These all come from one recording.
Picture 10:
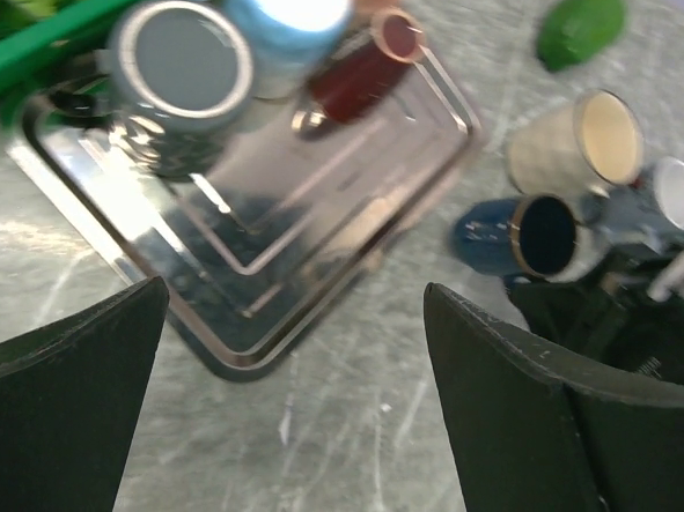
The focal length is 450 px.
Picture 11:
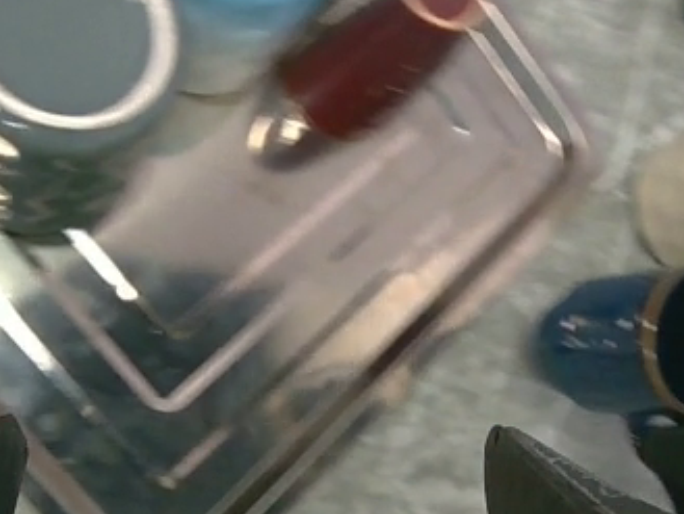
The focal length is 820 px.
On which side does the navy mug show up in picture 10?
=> Right.
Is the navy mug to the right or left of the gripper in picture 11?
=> Right.
